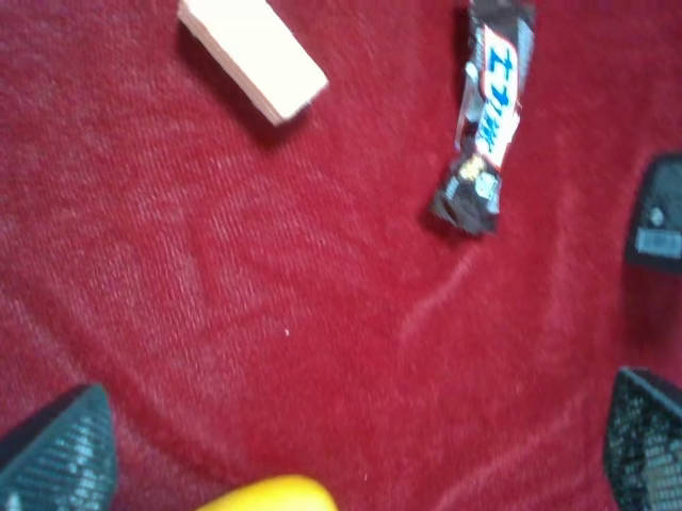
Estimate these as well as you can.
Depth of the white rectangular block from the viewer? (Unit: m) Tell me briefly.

The distance from the camera to the white rectangular block is 0.275 metres.

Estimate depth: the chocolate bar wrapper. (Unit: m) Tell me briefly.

The range from the camera to the chocolate bar wrapper is 0.311 metres.

